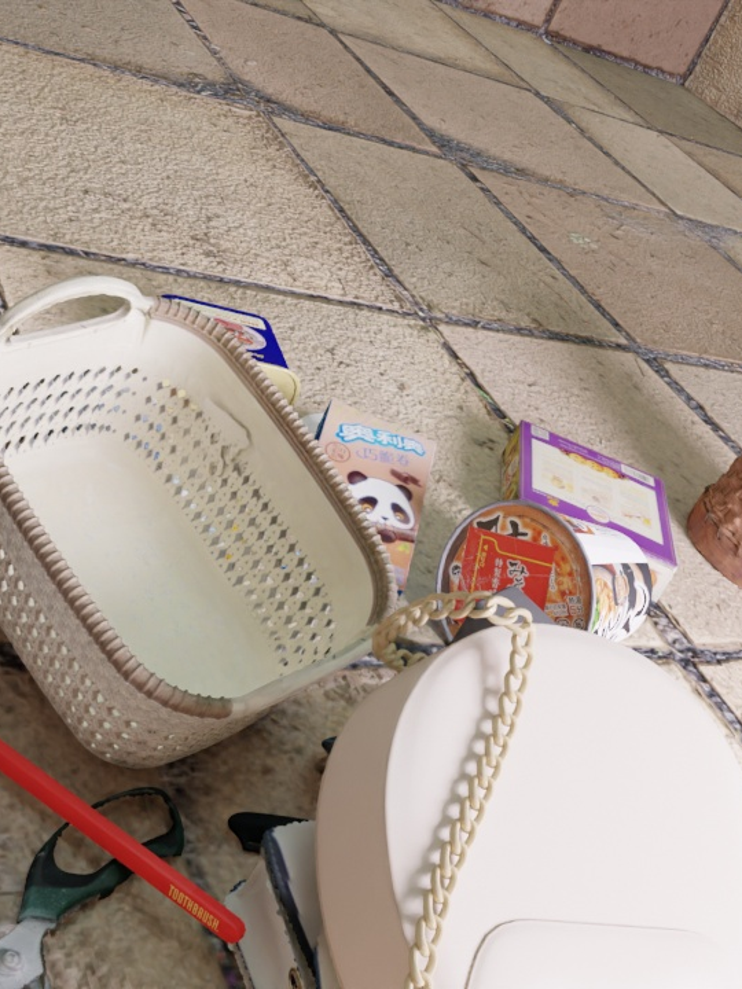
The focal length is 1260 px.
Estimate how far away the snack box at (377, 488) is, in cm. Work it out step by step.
Edge pixels: (304, 414), (405, 590)
True span ~ 14.4 cm
Apparent span = sqrt((405 - 304)**2 + (590 - 414)**2) = 203 px
Distance = focal length * true span / apparent span = 1260 * 14.4 / 203 = 89.4 cm
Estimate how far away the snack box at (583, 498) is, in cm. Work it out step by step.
Edge pixels: (507, 442), (676, 557)
True span ~ 17.3 cm
Apparent span = sqrt((676 - 507)**2 + (557 - 442)**2) = 204 px
Distance = focal length * true span / apparent span = 1260 * 17.3 / 204 = 106.9 cm
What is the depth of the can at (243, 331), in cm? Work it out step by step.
Edge pixels: (163, 294), (295, 403)
True span ~ 13.5 cm
Apparent span = sqrt((295 - 163)**2 + (403 - 294)**2) = 171 px
Distance = focal length * true span / apparent span = 1260 * 13.5 / 171 = 99.5 cm
